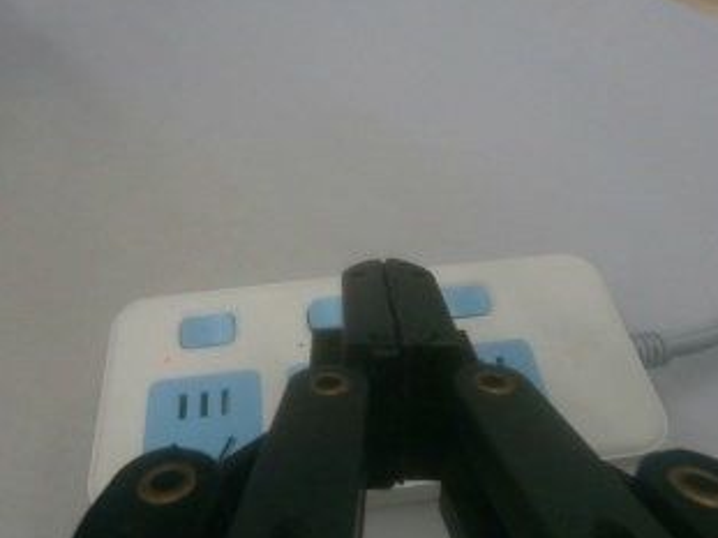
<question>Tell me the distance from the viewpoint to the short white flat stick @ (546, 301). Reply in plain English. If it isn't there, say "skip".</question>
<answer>skip</answer>
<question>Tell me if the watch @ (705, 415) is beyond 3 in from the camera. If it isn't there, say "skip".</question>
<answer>skip</answer>
